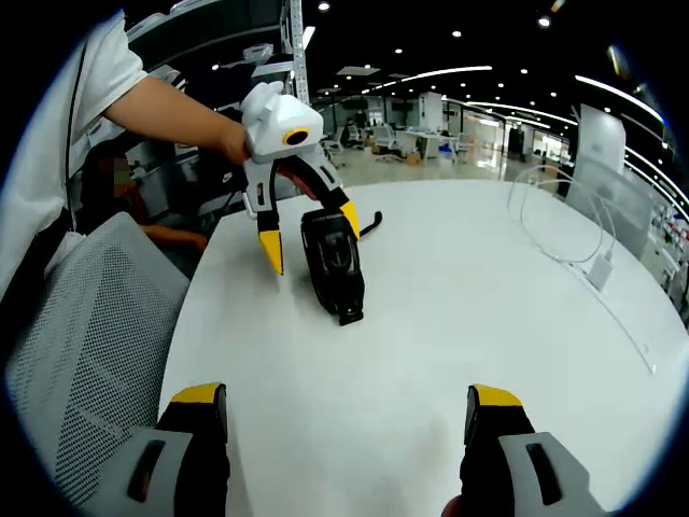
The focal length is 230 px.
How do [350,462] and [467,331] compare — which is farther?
[467,331]

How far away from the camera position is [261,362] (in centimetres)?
18.2

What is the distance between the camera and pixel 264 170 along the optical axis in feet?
0.732

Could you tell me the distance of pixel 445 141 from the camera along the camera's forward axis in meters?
3.915

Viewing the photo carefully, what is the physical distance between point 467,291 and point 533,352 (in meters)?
0.103

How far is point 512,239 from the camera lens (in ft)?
1.016

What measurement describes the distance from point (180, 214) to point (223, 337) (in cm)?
113.0

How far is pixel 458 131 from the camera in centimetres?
424.4

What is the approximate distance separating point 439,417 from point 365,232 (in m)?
0.277

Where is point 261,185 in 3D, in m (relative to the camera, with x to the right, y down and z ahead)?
(-0.096, -0.097, 0.228)

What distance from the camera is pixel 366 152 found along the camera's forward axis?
4.757 meters

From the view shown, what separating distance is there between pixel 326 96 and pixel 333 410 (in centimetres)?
617.2

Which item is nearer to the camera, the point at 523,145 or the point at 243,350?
the point at 243,350

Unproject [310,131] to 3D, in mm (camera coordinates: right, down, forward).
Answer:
(-36, -139, 191)

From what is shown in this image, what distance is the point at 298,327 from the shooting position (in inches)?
8.49

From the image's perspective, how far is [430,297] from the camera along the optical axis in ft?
0.760

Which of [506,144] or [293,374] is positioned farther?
[506,144]

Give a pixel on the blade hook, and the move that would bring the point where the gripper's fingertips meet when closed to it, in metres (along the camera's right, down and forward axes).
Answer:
(347, 315), offset (-0.004, -0.023, 0.085)
